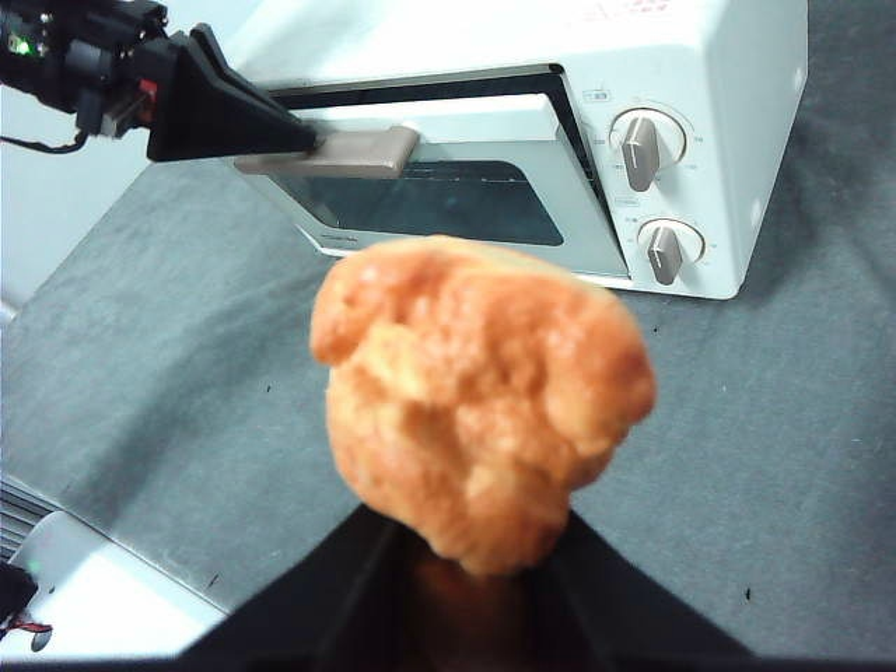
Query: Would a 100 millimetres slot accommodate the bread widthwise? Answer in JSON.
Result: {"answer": true}
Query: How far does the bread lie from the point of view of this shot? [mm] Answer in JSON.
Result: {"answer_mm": 81}
